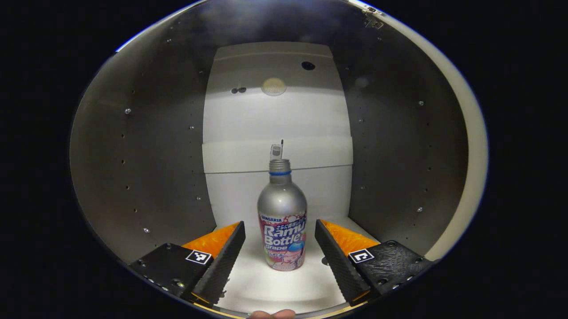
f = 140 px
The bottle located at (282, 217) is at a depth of 0.13 meters.
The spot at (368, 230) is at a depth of 0.22 meters.
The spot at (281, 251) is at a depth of 0.14 meters.
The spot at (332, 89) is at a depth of 0.29 meters.
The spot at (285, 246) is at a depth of 0.14 meters.
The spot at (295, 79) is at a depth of 0.29 meters.
